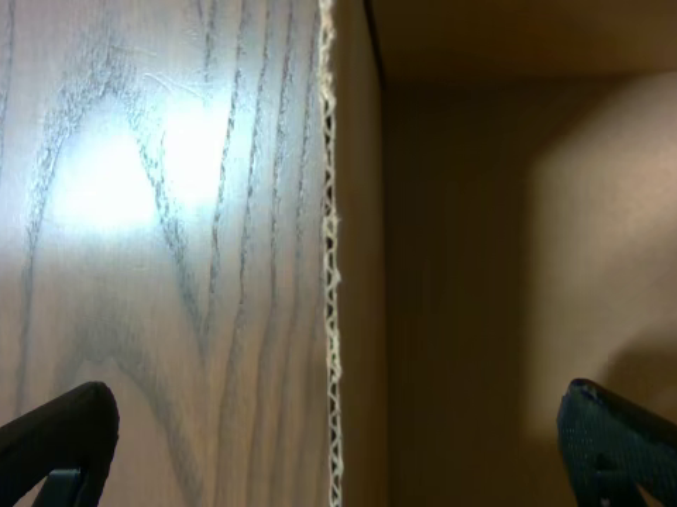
In terms of distance from the camera, by what margin does pixel (392, 249) exceed pixel (59, 406)?
A: 6.4 centimetres B: 13.8 centimetres C: 9.4 centimetres
A
Farther one, pixel (645, 64) or pixel (38, 62)?
A: pixel (645, 64) B: pixel (38, 62)
B
How far is pixel (165, 183) from where the picture was taken?
A: 57.9 centimetres B: 30.3 centimetres C: 15.8 centimetres
C
Let me know the depth of pixel (184, 290).
A: 9.4 centimetres B: 5.5 centimetres C: 16.2 centimetres
C
depth from camera for pixel (50, 331)
A: 49.2 centimetres B: 17.3 centimetres C: 29.2 centimetres D: 82.9 centimetres
B
Tell me the distance between pixel (645, 64) and pixel (59, 406).
A: 30.7 centimetres B: 16.2 centimetres
B
